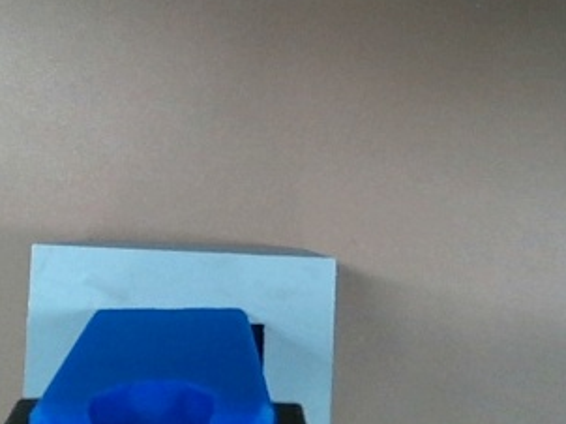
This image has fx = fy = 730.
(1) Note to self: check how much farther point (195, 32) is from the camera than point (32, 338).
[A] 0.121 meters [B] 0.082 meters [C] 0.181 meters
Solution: B
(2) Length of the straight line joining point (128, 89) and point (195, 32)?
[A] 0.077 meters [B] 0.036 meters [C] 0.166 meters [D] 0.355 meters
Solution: B
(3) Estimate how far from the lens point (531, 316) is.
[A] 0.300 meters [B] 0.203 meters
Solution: A
